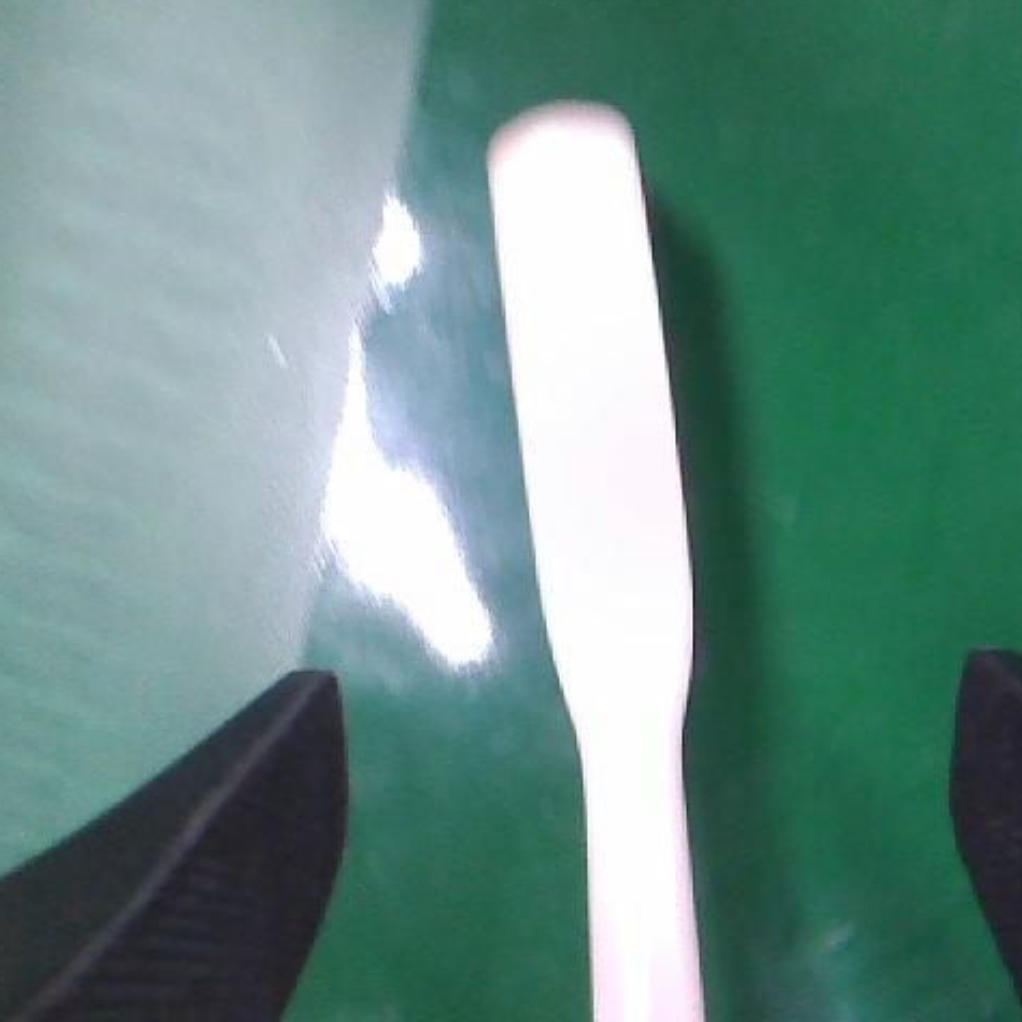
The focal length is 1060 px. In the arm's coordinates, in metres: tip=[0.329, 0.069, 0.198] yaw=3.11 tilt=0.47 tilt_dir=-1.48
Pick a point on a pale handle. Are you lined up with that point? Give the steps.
Pale handle: pixel (644, 937)
Spot straight below the gripper: (667, 648)
Gap right in the picture ≈ -0.004 m
Gap up in the picture ≈ -0.062 m
Picture right, in the arm's axes = (cos(yaw), sin(yaw)) = (cos(3.11), sin(3.11)) = (-1.000, 0.032)
Picture up, in the arm's axes = (-sin(yaw), cos(yaw)) = (-0.032, -1.000)
Move = gap right · picture right + gap up · picture up = -0.004 · (-1.000, 0.032) + (-0.062) · (-0.032, -1.000) = (0.006, 0.062) m
Target = tip + move = (0.329, 0.069) + (0.006, 0.062) = (0.335, 0.131) m
Distance to move = √(0.006² + 0.062²) = 0.062 m
Lined up (within 0.02 m)? 0.062 ≥ 0.02, so no
